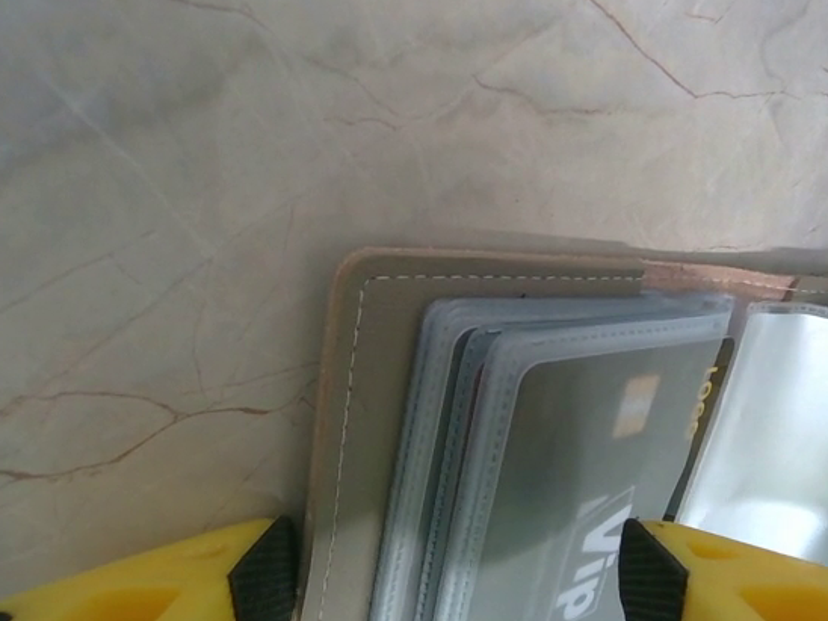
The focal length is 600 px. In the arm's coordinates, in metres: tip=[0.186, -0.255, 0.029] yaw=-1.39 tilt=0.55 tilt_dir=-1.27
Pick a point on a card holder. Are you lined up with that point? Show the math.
Card holder: pixel (342, 417)
Going straight down, the gripper lands at: (458, 551)
Offset right in the picture ≈ -0.012 m
Offset up in the picture ≈ 0.023 m
Picture right, in the arm's axes = (cos(yaw), sin(yaw)) = (cos(-1.39), sin(-1.39)) = (0.180, -0.984)
Picture up, in the arm's axes = (-sin(yaw), cos(yaw)) = (0.984, 0.180)
Move = offset right × picture right + offset up × picture up = -0.012 × (0.180, -0.984) + 0.023 × (0.984, 0.180) = (0.020, 0.016) m
Target = tip + move = (0.186, -0.255) + (0.020, 0.016) = (0.206, -0.239) m
Length of the move = √(0.020² + 0.016²) = 0.026 m
Lined up (within 0.02 m)? 0.026 ≥ 0.02, so no
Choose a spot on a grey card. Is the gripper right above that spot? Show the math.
Grey card: pixel (585, 491)
Going straight down, the gripper lands at: (458, 551)
Offset right in the picture ≈ 0.024 m
Offset up in the picture ≈ 0.003 m
Picture right, in the arm's axes = (cos(yaw), sin(yaw)) = (cos(-1.39), sin(-1.39)) = (0.180, -0.984)
Picture up, in the arm's axes = (-sin(yaw), cos(yaw)) = (0.984, 0.180)
Move = offset right × picture right + offset up × picture up = 0.024 × (0.180, -0.984) + 0.003 × (0.984, 0.180) = (0.007, -0.023) m
Target = tip + move = (0.186, -0.255) + (0.007, -0.023) = (0.193, -0.278) m
Length of the move = √(0.007² + (-0.023)²) = 0.024 m
Lined up (within 0.02 m)? 0.024 ≥ 0.02, so no
